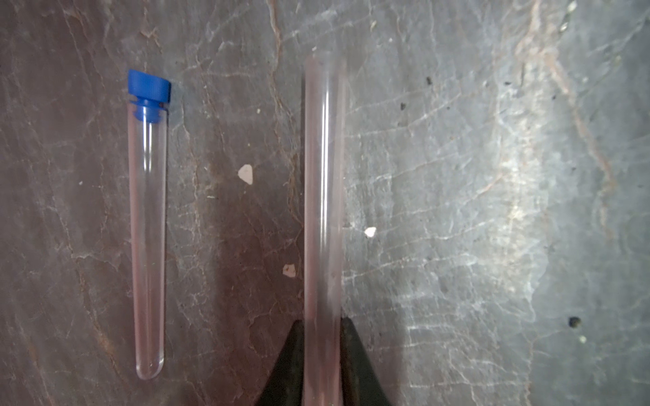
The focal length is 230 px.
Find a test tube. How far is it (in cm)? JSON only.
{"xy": [323, 65], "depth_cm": 9.3}
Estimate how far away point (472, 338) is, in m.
0.092
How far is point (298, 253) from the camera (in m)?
0.109
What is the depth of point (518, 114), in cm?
7.7
